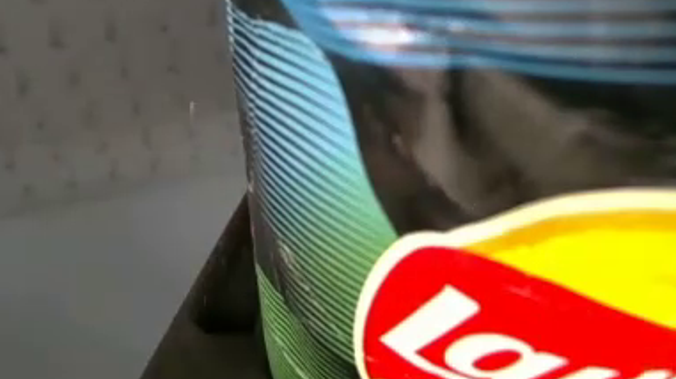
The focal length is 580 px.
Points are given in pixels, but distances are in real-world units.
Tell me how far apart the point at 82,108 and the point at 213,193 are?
8.9 centimetres

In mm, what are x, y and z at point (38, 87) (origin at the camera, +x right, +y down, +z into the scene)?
(-148, -50, 290)

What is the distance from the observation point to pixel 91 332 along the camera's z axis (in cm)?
30.2

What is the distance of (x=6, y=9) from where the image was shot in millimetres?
256

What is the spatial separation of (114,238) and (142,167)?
0.146ft

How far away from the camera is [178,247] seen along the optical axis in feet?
1.095

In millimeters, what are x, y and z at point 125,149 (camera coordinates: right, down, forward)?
(-122, -23, 335)

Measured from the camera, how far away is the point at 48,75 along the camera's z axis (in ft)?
0.939

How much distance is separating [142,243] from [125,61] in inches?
4.09

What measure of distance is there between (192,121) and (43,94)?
76 millimetres

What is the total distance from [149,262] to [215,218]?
0.146ft

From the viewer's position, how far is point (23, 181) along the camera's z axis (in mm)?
332

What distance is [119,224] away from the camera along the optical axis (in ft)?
1.118

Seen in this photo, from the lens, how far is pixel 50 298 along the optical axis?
1.021ft

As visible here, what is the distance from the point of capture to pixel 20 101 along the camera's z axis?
29.4 cm

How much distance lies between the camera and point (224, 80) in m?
0.317

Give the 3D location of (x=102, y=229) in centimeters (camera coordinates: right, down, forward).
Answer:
(-13.6, 2.3, 33.8)

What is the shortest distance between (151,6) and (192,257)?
13.7cm
